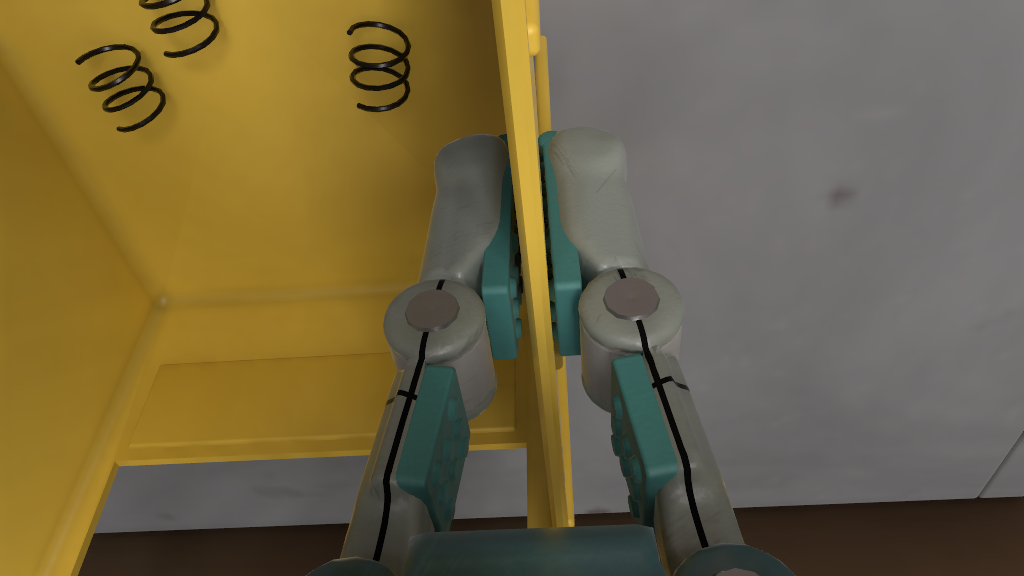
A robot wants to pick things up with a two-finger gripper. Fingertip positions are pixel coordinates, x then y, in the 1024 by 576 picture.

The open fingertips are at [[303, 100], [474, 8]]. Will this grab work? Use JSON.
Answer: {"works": true}

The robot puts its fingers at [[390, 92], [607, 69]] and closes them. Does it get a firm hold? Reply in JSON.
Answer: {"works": false, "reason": "finger_hits_object"}

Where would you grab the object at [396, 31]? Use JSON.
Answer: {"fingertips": [[308, 47], [454, 60]]}

